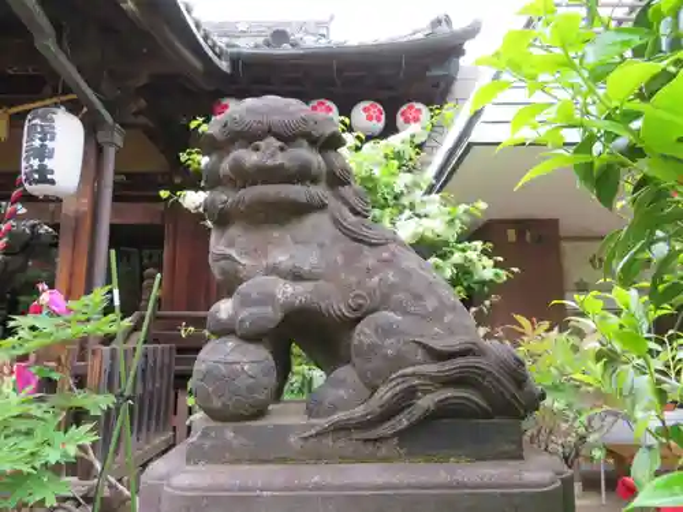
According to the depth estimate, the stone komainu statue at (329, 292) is 2.19 meters from the camera.
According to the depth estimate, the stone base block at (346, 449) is 2.06 meters from the camera.
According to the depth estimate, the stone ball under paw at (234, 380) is 2.08 meters from the camera.
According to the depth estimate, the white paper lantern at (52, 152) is 4.40 meters from the camera.
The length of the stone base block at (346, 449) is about 0.80 meters.
